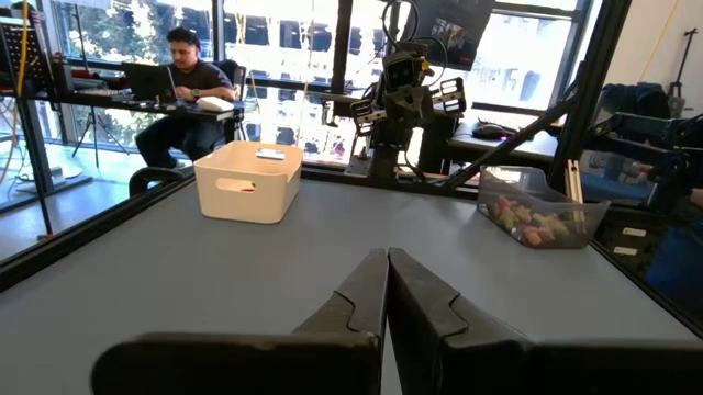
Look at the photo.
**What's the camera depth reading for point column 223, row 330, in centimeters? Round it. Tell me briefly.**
Looks like 32 cm.

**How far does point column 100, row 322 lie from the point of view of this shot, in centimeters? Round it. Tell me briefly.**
Depth: 32 cm.

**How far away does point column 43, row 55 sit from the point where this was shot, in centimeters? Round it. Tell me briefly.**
186 cm or so.

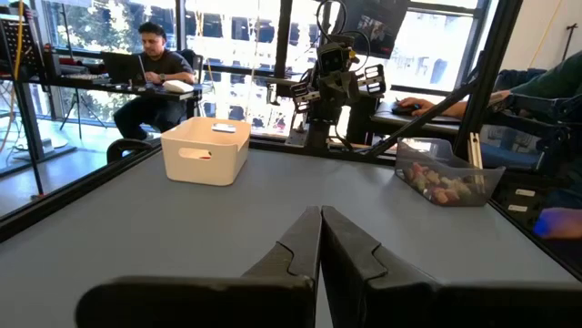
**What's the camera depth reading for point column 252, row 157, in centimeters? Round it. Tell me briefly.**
Looks like 71 cm.

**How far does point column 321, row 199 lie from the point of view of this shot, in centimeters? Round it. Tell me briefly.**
Depth: 53 cm.

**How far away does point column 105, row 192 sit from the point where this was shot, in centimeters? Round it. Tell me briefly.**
47 cm or so.

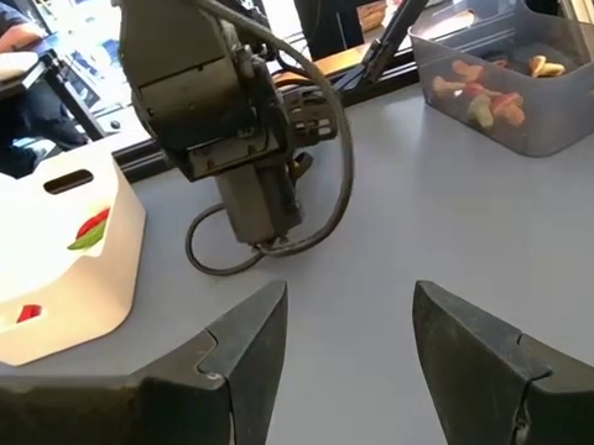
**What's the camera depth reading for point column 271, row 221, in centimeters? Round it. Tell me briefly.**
Looks like 30 cm.

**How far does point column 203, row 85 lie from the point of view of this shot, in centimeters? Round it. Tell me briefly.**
Depth: 22 cm.

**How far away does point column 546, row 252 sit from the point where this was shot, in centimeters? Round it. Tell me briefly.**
28 cm or so.

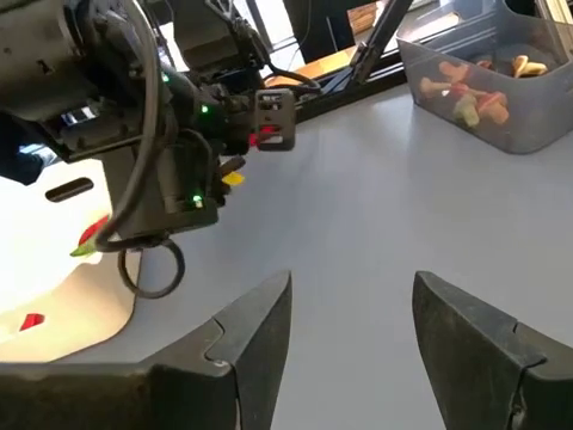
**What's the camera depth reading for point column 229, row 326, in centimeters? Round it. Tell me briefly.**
Looks like 7 cm.

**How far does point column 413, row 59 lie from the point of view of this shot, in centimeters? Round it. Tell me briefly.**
Depth: 41 cm.

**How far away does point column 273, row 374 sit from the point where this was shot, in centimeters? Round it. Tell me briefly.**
8 cm or so.

